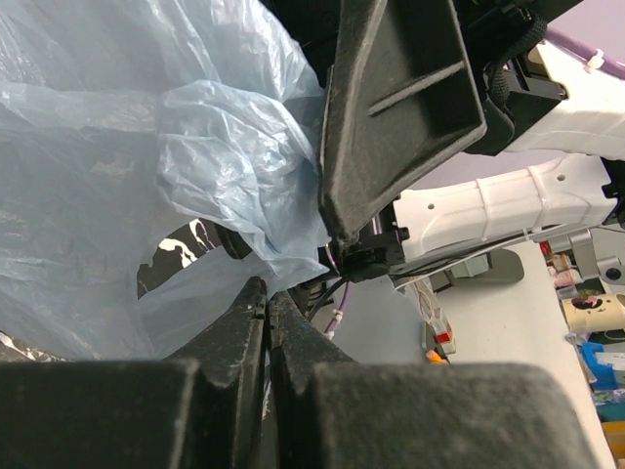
Determine whether the point at (585,323) is positioned farther from the camera than the point at (395,132). Yes
depth from camera for the point at (570,107) 28.5 centimetres
Need depth of the point at (556,358) from the camera. 258.7 centimetres
